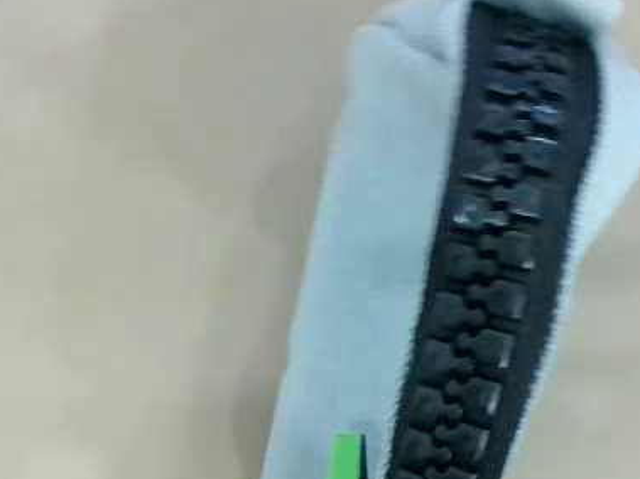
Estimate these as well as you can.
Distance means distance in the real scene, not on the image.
Prompt: For the log: distance between the point at (x=230, y=58) and the point at (x=44, y=100)?
Response: 7.2 cm

Prompt: how far away is the point at (x=31, y=279) from the camera in this shot
Response: 21.5 cm

Prompt: Give me the range from the camera to the point at (x=44, y=100).
Response: 20.4 cm

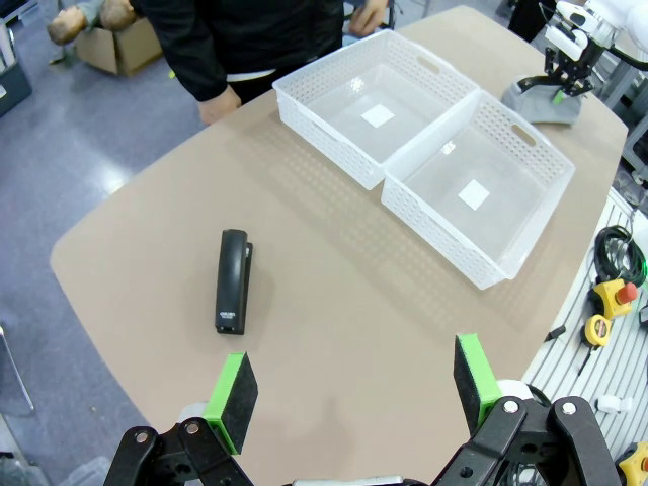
Prompt: For the log: distance between the point at (x=598, y=24) and the point at (x=67, y=335)?
Response: 191.3 cm

Prompt: how far away is the point at (x=398, y=24) from the camera in this shot
Response: 200.8 cm

Prompt: Give me the range from the camera to the point at (x=161, y=163).
Response: 51.4 cm

